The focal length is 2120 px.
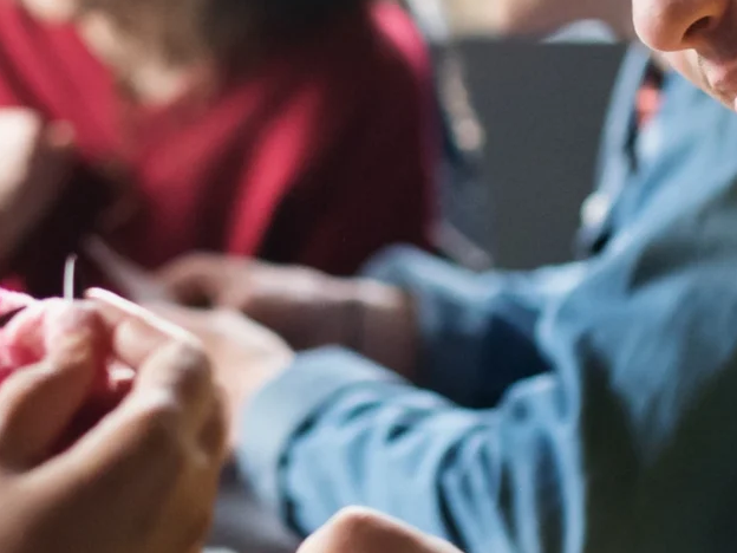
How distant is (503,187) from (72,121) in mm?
816

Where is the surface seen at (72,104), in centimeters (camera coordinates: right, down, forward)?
(-38, -22, 276)

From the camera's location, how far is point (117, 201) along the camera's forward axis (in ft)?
8.13

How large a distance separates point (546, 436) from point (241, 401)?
260 millimetres

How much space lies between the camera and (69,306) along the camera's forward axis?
2.72 feet

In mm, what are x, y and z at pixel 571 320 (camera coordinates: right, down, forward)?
(132, 29, 1473)

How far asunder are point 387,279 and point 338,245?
0.55 m

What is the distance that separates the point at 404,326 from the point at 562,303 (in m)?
0.48

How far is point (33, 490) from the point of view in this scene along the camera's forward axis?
698 millimetres

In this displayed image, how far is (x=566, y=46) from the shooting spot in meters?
3.23

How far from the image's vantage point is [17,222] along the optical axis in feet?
7.41

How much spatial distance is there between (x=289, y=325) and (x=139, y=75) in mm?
827

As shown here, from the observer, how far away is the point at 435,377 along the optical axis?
197 centimetres

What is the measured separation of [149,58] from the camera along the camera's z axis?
268 centimetres

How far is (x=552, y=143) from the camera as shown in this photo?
3304mm

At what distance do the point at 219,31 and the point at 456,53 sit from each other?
0.68 m

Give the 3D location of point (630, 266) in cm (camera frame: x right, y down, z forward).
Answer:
(17, -1, 147)

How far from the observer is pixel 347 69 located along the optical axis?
8.83 feet
